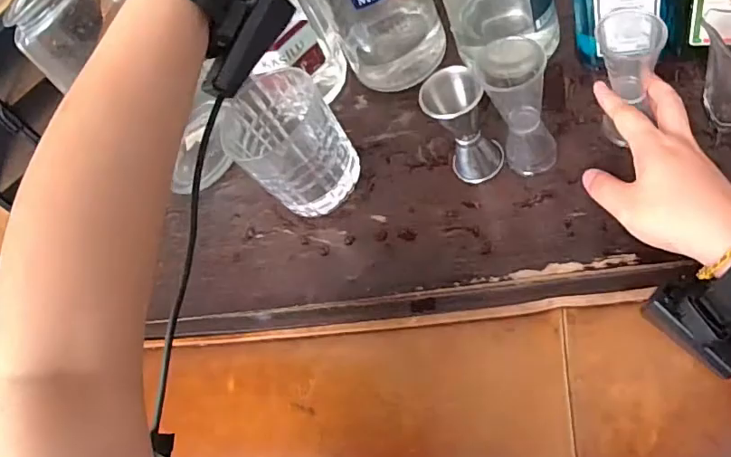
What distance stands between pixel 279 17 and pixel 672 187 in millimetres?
258

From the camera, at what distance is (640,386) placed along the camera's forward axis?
303 millimetres

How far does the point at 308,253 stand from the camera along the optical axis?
0.460 m

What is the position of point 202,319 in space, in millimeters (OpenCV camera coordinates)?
(-151, 77, 483)

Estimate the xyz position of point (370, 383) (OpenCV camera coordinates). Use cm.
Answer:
(0.0, 10.7, 38.4)

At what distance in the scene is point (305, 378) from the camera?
0.406 metres

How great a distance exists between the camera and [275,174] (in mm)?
423

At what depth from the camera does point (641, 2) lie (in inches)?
13.67

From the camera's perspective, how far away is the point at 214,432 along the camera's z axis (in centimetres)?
42.1

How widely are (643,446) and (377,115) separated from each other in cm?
34.9

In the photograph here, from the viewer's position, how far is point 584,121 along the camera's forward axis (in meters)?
0.423

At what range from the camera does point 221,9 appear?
0.293m

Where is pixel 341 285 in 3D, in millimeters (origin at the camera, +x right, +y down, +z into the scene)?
(-19, 43, 432)

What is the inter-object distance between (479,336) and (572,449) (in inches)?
3.87

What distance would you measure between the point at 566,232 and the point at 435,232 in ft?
0.325

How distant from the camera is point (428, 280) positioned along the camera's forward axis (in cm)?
40.1
